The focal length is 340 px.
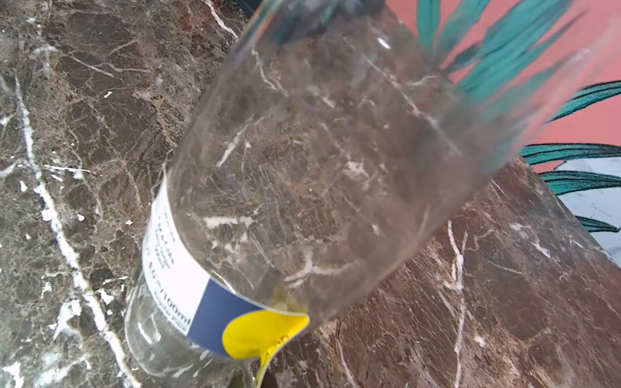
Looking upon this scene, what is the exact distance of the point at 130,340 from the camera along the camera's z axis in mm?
171

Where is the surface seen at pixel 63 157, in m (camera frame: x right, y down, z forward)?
(-0.182, -0.025, 0.219)

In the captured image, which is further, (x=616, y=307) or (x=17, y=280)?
(x=616, y=307)

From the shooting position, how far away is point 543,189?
17.25 inches

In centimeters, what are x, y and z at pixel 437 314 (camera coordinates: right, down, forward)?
(9.2, 8.6, 28.2)

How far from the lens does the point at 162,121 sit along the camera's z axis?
0.273 metres

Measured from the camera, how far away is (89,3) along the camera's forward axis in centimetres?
31.7

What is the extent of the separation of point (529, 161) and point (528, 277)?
0.206 meters

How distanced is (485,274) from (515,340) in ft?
0.167

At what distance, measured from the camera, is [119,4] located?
0.334 m

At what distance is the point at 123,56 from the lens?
29.6 cm

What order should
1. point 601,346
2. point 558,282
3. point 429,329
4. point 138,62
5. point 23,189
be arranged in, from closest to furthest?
point 23,189 → point 429,329 → point 138,62 → point 601,346 → point 558,282

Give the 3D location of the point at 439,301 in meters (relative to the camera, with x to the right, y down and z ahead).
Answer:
(0.096, 0.079, 0.290)

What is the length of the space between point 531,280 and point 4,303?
406mm

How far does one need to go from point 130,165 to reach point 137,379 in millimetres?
141

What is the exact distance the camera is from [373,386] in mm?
230

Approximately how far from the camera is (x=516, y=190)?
41.7 centimetres

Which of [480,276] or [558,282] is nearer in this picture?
[480,276]

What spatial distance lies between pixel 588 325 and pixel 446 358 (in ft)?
0.521

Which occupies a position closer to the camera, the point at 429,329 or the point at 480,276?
the point at 429,329

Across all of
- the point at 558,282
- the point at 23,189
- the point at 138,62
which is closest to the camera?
the point at 23,189

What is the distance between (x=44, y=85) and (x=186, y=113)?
11.8 centimetres

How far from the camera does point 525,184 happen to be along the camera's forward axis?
0.431 meters
